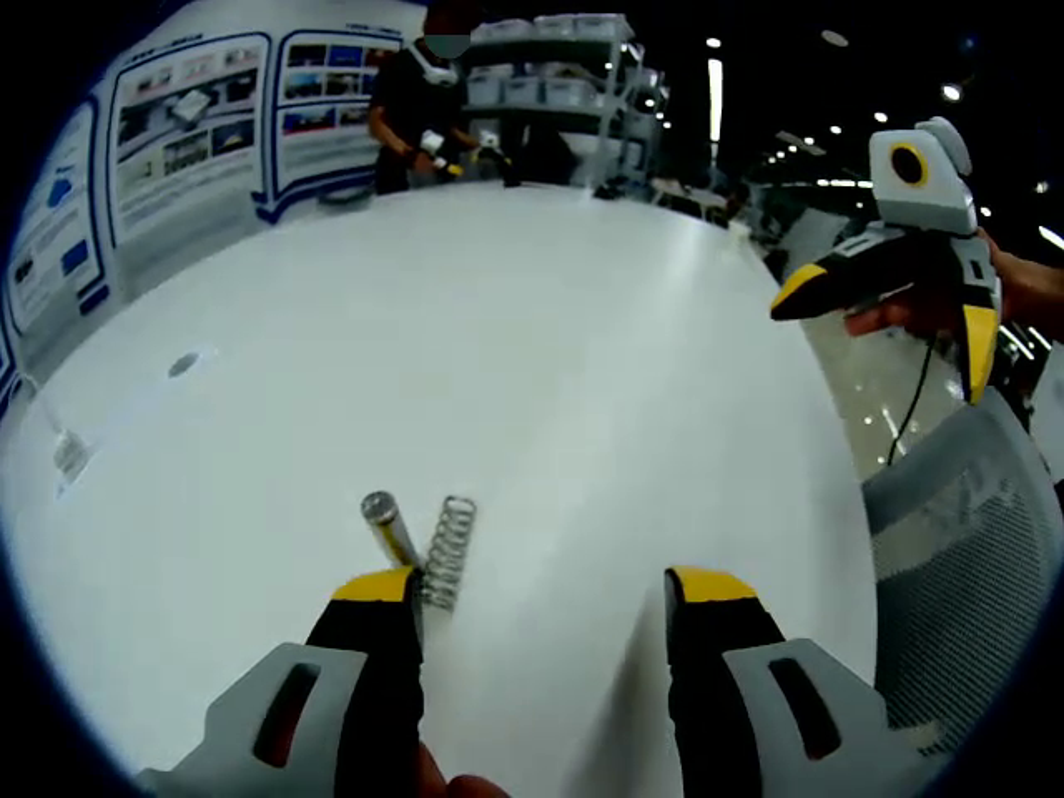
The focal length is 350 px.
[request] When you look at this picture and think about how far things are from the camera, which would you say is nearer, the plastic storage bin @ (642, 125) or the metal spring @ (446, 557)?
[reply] The metal spring is nearer.
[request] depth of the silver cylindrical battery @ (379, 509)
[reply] Roughly 9.4 centimetres from the viewpoint.
